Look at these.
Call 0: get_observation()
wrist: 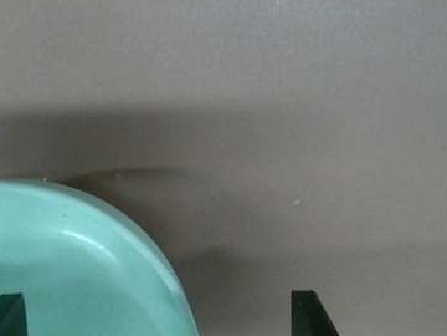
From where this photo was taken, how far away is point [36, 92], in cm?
about 19 cm

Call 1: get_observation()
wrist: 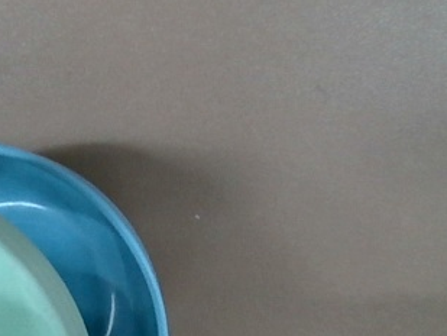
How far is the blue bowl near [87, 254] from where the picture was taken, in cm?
about 22 cm

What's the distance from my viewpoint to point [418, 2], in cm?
about 21 cm

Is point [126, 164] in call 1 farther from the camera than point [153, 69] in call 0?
yes

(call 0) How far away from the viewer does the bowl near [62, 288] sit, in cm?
about 21 cm

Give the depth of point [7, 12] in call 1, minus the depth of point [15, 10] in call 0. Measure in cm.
3 cm

